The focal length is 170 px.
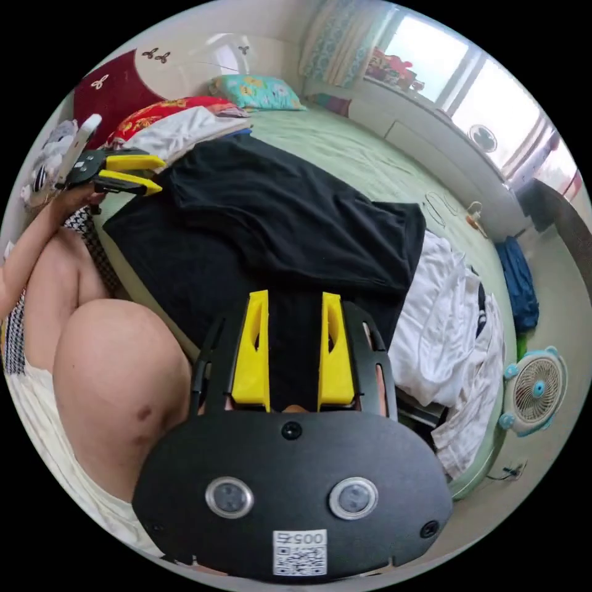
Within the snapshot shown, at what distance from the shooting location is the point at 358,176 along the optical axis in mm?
394

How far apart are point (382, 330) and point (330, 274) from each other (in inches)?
3.88

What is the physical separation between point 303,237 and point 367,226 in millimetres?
106

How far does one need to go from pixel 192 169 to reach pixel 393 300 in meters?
0.429

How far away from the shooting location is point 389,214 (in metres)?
0.263

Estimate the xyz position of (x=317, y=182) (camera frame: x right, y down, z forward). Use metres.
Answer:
(0.042, -0.258, 0.326)

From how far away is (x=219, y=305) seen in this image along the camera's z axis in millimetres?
200

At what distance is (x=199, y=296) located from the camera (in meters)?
0.198

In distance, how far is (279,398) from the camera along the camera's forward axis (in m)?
0.176

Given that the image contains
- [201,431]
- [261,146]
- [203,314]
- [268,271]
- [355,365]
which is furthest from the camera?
[261,146]

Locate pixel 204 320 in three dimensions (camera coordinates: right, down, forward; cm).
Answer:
(-11.4, 2.4, 19.1)

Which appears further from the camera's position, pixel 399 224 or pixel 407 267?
pixel 399 224

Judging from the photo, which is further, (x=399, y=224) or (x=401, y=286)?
(x=399, y=224)

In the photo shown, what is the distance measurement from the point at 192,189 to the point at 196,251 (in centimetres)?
14.5

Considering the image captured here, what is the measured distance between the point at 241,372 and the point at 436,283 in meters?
0.291

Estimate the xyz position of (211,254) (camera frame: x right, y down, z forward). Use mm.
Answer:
(-121, -64, 221)

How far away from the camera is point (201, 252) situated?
0.219 metres

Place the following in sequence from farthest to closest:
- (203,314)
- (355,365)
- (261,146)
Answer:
(261,146), (203,314), (355,365)

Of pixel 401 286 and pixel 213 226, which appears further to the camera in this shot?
pixel 213 226

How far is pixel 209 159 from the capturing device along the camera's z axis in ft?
0.888

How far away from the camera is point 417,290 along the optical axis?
21.5 cm

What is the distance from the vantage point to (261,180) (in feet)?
0.951

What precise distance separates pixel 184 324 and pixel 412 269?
312 mm
